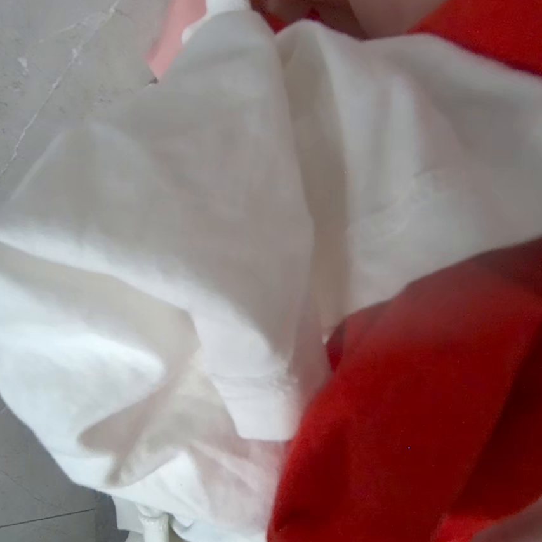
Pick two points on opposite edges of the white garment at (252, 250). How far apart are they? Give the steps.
Actual size ≈ 15.6 cm
Endpoints: (52, 453), (454, 45)
Size in the image = √((454 − 52)² + (453 − 45)²) = 573 px
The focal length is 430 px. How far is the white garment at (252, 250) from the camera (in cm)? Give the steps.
Distance from the camera = focal length × actual size ÷ size in the image = 430 × 15.6 ÷ 573 = 11.7 cm
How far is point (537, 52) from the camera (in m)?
0.09
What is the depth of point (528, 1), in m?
0.09
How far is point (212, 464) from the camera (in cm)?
14.9
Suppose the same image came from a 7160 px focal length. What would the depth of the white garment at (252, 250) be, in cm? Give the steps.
Distance from the camera = focal length × actual size ÷ size in the image = 7160 × 15.6 ÷ 573 = 194.9 cm
